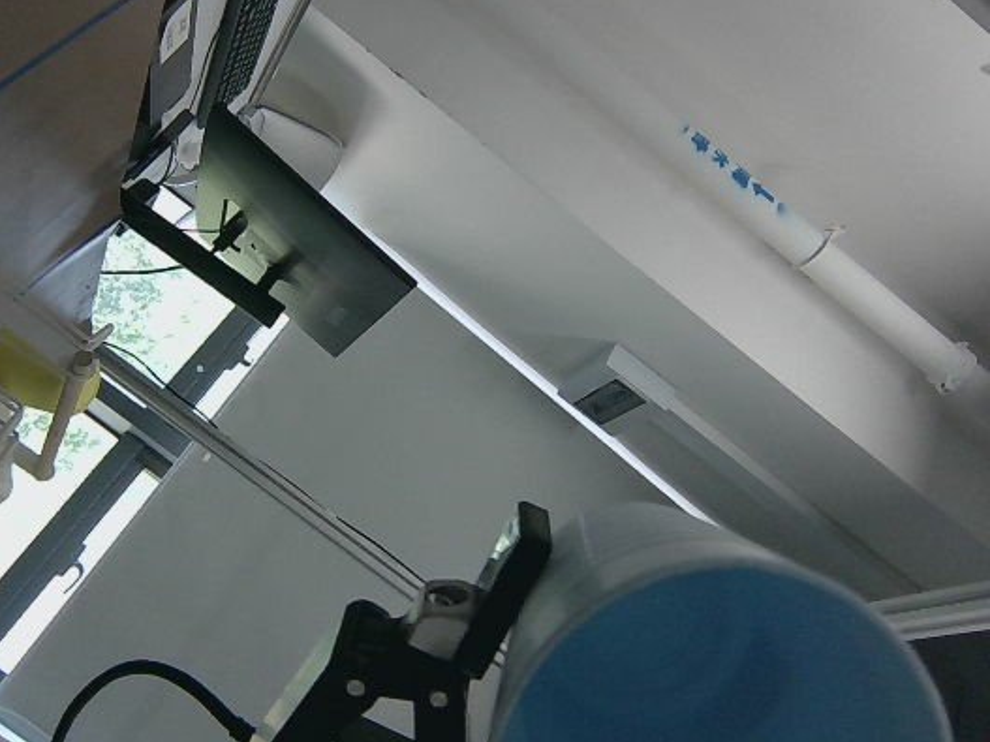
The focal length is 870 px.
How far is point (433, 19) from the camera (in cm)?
246.1
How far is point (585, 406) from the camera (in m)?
2.845
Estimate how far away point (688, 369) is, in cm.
260.6
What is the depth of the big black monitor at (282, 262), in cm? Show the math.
True span ≈ 31.4 cm
Opposite edges: (197, 184), (361, 334)
Apparent span = √((361 - 197)² + (334 - 184)²) = 222 px
Distance from the camera = focal length · true span / apparent span = 870 · 31.4 / 222 = 123.1 cm
